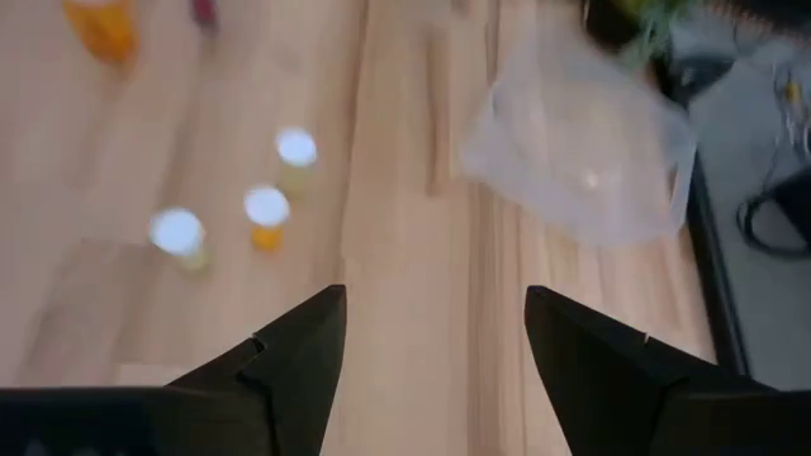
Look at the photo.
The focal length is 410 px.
will need to grip the white cap at (266, 202), how wide is it
roughly 27 millimetres

What depth would a depth sensor at the camera report for the white cap at (266, 202)?
roughly 267 millimetres

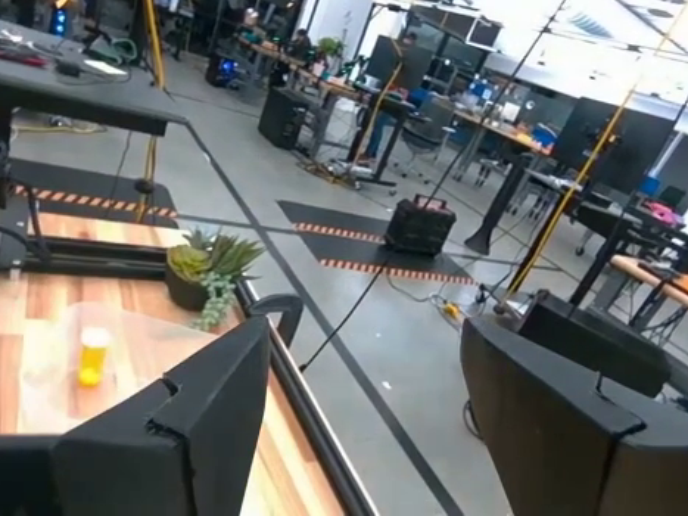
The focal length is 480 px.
will need to grip the potted plant at (206, 263), how wide is it
roughly 113 millimetres

What depth would a depth sensor at the camera report for the potted plant at (206, 263)?
roughly 697 millimetres

